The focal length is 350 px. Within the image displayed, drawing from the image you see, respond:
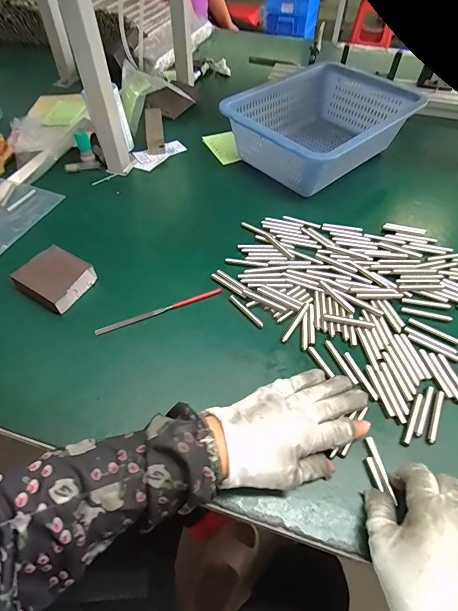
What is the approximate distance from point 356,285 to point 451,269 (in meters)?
0.143

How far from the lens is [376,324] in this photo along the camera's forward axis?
0.418m

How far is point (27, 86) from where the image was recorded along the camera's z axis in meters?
1.193

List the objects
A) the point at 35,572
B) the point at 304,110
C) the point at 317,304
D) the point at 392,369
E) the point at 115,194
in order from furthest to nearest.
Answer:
the point at 304,110
the point at 115,194
the point at 317,304
the point at 392,369
the point at 35,572

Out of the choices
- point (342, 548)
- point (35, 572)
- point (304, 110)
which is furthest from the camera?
point (304, 110)

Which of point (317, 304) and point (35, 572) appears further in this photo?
point (317, 304)

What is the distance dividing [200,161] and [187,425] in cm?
53.1

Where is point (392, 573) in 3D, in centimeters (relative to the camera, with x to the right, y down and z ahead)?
(11.3, 18.6, 24.4)

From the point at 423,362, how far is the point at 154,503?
0.310 m

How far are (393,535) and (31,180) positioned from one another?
2.279 feet

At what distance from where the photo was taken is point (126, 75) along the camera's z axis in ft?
2.315

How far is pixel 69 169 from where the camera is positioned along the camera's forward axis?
2.047ft

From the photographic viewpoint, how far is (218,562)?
0.832m

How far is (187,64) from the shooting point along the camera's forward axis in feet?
2.588

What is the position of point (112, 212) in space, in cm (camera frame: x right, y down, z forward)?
(-19.1, -15.2, 57.4)

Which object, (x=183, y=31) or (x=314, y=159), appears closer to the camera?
(x=314, y=159)

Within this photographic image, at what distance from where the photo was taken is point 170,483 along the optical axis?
0.269 metres

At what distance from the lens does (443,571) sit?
232 mm

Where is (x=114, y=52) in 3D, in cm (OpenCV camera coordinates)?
(-26.6, -58.9, 81.8)

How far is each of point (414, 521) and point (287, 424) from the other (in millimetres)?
112

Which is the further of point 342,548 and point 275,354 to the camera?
point 275,354

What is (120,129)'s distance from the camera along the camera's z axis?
60.2 centimetres

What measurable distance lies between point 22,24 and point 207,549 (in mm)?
1562
